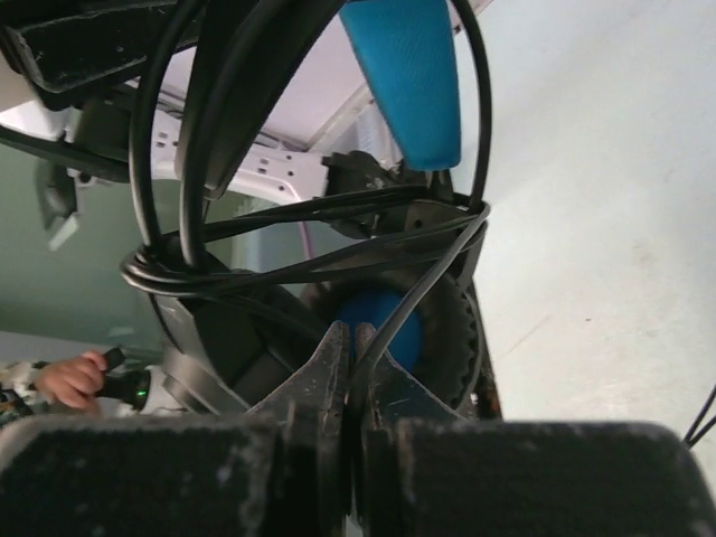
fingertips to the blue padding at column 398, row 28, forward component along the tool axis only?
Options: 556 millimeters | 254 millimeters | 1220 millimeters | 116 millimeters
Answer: 116 millimeters
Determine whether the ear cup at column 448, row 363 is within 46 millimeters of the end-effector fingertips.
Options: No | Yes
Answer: No
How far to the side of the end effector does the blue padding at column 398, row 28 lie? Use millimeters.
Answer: right 18 millimeters
